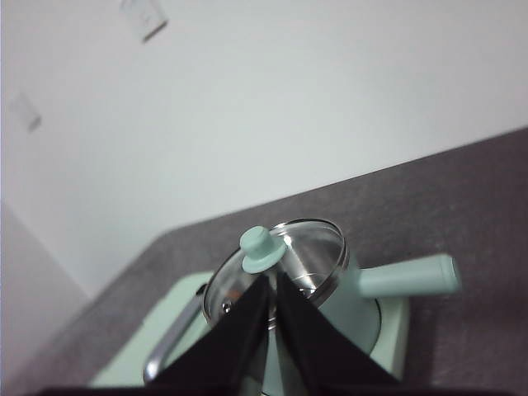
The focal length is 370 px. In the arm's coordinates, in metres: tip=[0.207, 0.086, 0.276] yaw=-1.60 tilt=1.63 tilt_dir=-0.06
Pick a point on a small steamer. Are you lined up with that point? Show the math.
Small steamer: at (364, 309)
Spot straight below the gripper: below the image
Gap right in the image ≈ 0.008 m
Gap up in the image ≈ 0.180 m
Image right, in the arm's axes = (cos(yaw), sin(yaw)) = (cos(-1.60), sin(-1.60)) = (-0.029, -1.000)
Image up, in the arm's axes = (-sin(yaw), cos(yaw)) = (1.000, -0.029)
Move = gap right × image right + gap up × image up = 0.008 × (-0.029, -1.000) + 0.180 × (1.000, -0.029) = (0.180, -0.013) m
Goal = tip + move = (0.207, 0.086) + (0.180, -0.013) = (0.387, 0.073) m
Length of the move = √(0.180² + (-0.013)²) = 0.180 m
Lined up (within 0.02 m)? 0.180 ≥ 0.02, so no
